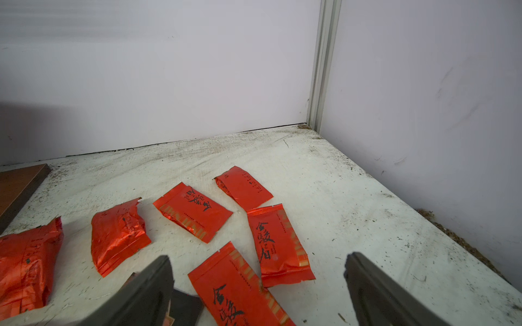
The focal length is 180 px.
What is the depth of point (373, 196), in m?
0.304
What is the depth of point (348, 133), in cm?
42.2
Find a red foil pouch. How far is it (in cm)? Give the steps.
Location: (183, 205)
Endpoints: (181, 226), (202, 194)
Apparent span = √((202 − 181)² + (226 − 194)²) = 38 px
Physical span ≈ 5.2 cm
Depth = focal length × physical span / apparent span = 180 × 5.2 / 38 = 24.6 cm
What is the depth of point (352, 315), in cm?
17.4
